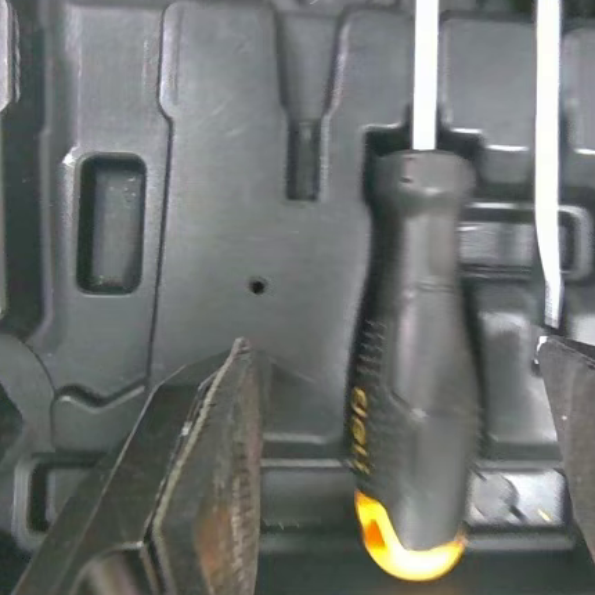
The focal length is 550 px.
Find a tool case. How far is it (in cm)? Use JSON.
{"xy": [154, 139], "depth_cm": 11.9}
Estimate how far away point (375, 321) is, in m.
0.110
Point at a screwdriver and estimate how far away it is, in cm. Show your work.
Location: (413, 395)
Endpoints: (414, 42), (414, 580)
Apparent size = 580 - 42 = 538 px
Actual size ≈ 10.9 cm
Depth = focal length * actual size / apparent size = 550 * 10.9 / 538 = 11.1 cm
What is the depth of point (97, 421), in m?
0.113
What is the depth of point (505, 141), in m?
0.115
